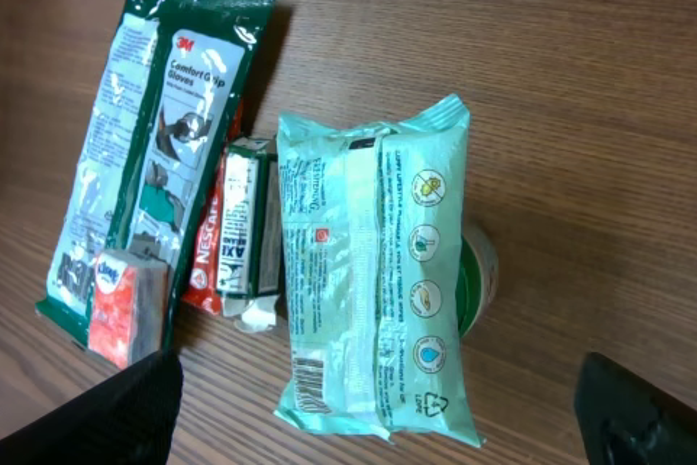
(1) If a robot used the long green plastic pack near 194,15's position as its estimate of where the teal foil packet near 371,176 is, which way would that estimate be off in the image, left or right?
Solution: left
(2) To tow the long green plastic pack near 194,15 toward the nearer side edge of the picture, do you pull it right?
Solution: no
